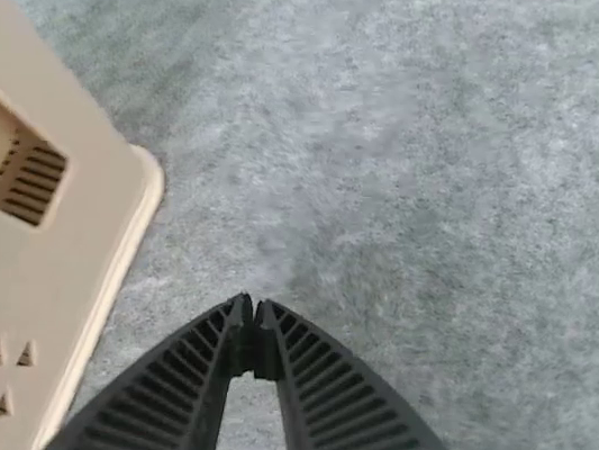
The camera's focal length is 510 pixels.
Please report the distance between the lens and the spot at (206, 332). 4.7 in
Check if the spot at (11, 106) is closer to camera than the spot at (399, 198). Answer yes or no. yes
I'm trying to figure out if the spot at (347, 267) or the spot at (151, 83) is closer to the camera. Which? the spot at (347, 267)
Tell me the distance from the viewpoint to the spot at (578, 14). 8.3 in
